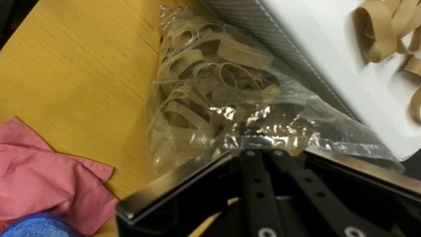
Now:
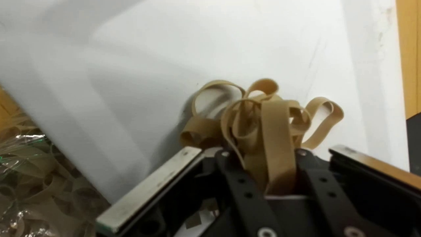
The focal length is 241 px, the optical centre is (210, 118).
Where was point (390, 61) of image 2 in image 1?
out of view
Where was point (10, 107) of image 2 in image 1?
[155, 44]
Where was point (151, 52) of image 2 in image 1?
out of view
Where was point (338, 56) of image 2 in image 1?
out of view
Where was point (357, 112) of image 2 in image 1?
out of view
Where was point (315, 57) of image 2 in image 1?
out of view
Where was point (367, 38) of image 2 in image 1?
out of view
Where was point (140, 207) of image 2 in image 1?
on the gripper
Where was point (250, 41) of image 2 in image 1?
out of view
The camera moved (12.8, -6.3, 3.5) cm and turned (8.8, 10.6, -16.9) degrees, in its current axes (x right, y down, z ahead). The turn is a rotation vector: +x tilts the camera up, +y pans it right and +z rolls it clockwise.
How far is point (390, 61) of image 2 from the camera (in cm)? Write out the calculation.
Match in image 1: out of view, so can't triangulate
Depth ≈ 20.4 cm
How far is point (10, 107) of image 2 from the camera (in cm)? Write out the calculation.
Match in image 1: (155, 44)
Lens distortion: small
Corrected for the turn = (155, 44) rotated by (-8.8, -10.6, 16.9) degrees = (129, 60)
Disparity in x = 129 - 10 = 119 px
Pixels from centre = 129 - 210 = -81 px
Depth = (focal length · move right - pixels from centre · move ahead) / disparity = (241 · 12.8 - (-81) · 3.5) / 119 = (3084.8 - (-283.5)) / 119 = 3368.3 / 119 = 28.3 cm
